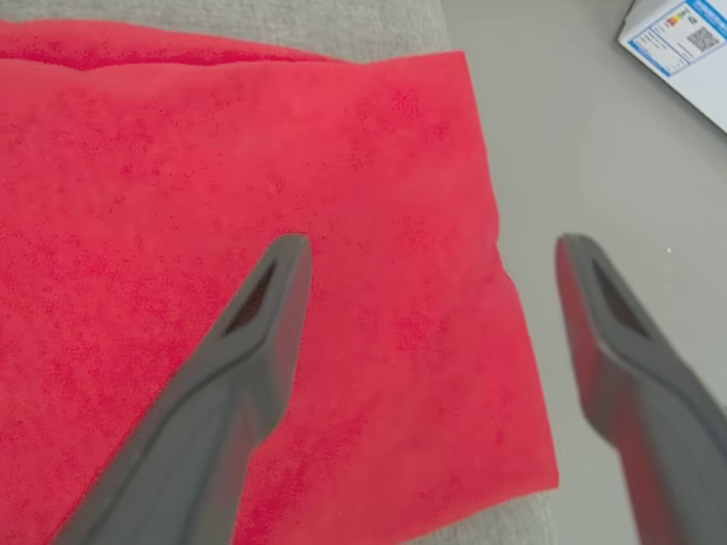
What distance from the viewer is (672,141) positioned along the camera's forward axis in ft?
2.32

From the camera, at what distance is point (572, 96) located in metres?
0.68

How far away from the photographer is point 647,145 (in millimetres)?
694

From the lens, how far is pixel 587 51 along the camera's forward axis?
70.5 cm

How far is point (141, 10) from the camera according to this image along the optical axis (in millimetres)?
193

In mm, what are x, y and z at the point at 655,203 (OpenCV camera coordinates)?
(336, -80, 687)

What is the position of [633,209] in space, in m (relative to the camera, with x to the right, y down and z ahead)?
(0.302, -0.070, 0.669)

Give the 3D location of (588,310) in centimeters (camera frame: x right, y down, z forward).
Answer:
(3.1, 0.5, 8.4)

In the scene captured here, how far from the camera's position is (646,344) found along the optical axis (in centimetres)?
7.7

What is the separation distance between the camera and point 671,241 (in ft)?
2.23

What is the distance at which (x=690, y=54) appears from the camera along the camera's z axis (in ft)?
2.23

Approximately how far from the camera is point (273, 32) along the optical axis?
208 millimetres
